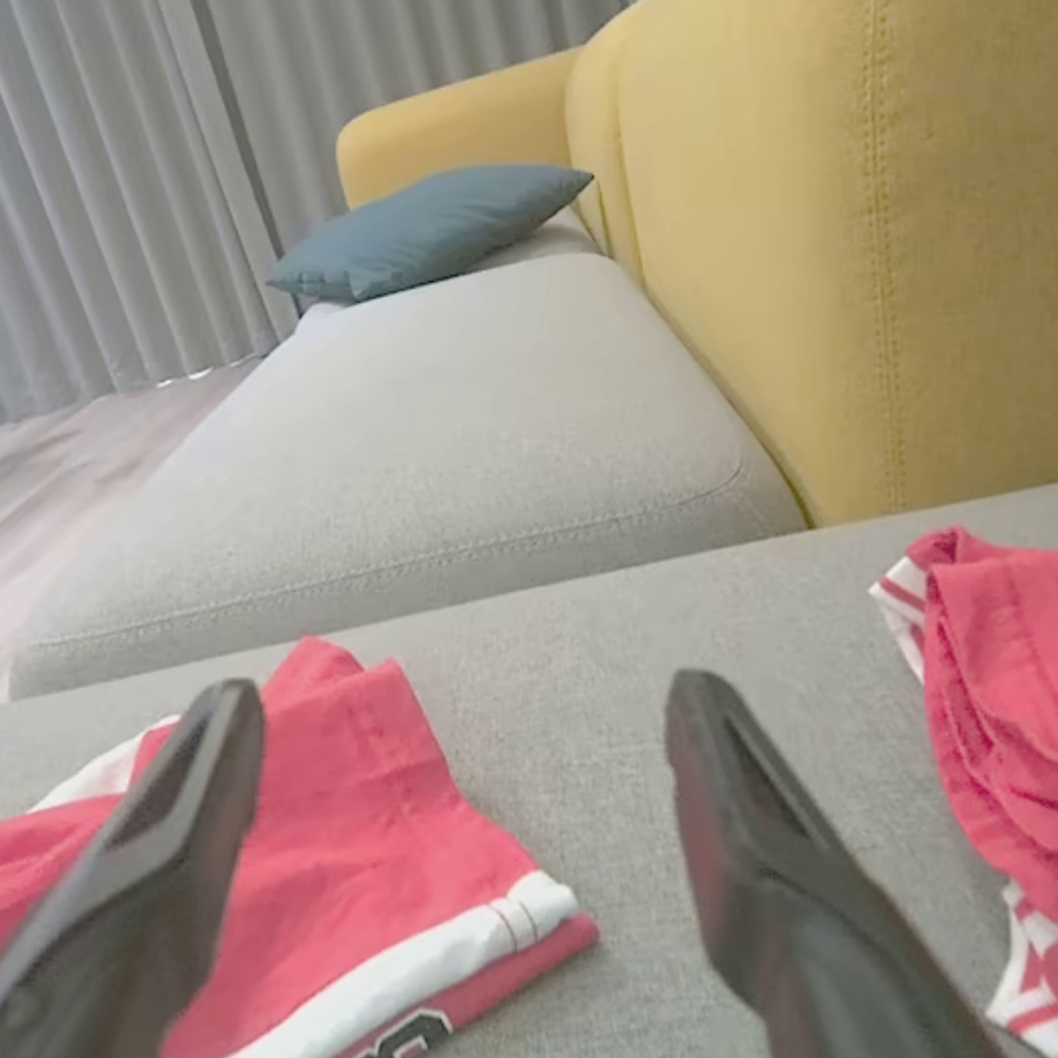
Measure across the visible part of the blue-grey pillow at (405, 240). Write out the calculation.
Actual size ≈ 55.5 cm
Edge pixels: (287, 291), (574, 169)
Apparent size = sqrt((574 - 287)^2 + (291 - 169)^2) = 312 px
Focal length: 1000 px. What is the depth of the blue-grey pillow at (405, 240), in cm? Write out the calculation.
Depth = focal length * actual size / apparent size = 1000 * 55.5 / 312 = 177.9 cm
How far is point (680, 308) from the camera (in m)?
1.075
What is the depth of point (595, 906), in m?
0.252
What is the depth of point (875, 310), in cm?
52.2
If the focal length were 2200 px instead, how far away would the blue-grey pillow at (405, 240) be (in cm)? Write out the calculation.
Depth = focal length * actual size / apparent size = 2200 * 55.5 / 312 = 391.3 cm
